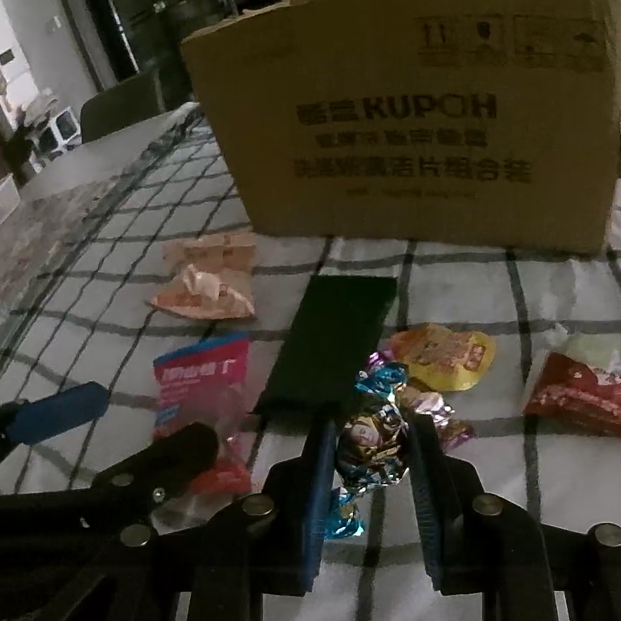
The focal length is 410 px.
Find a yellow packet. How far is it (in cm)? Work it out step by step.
Pixel: (448, 361)
Opposite edges: (390, 350), (489, 366)
Size in pixels = √((489 - 390)² + (366 - 350)²) = 100 px
Real size ≈ 4.4 cm
Distance from the camera = focal length · real size / size in pixels = 410 · 4.4 / 100 = 18.0 cm
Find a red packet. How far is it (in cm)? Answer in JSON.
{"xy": [199, 379], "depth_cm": 17.9}
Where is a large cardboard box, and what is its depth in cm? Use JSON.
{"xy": [448, 107], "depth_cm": 16.9}
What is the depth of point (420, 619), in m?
0.113
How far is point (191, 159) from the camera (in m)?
0.452
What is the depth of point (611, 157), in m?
0.157
